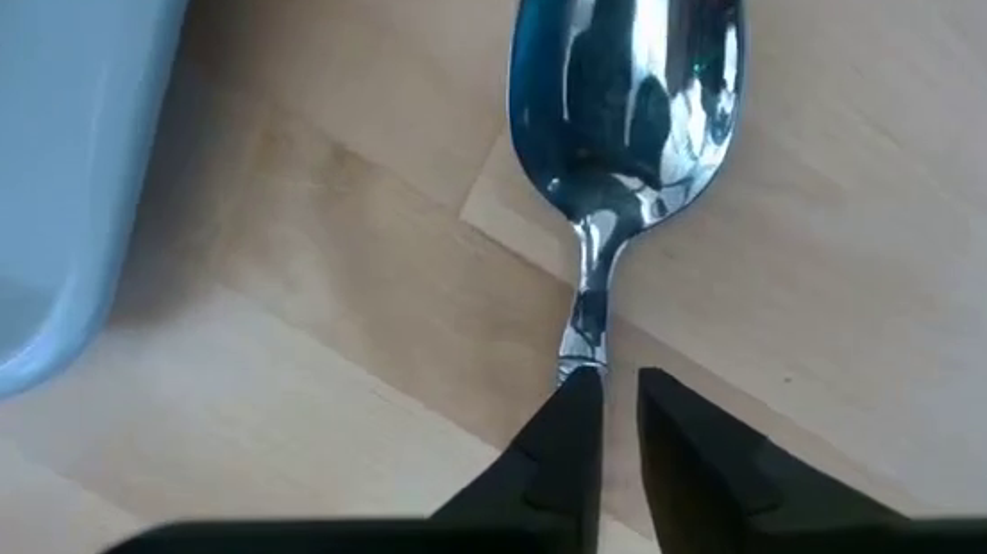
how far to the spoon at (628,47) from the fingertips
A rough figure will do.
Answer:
6 cm
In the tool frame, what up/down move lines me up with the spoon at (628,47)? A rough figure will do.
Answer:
6 cm up
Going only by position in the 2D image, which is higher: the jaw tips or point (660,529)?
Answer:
the jaw tips
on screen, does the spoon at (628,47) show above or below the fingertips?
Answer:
above
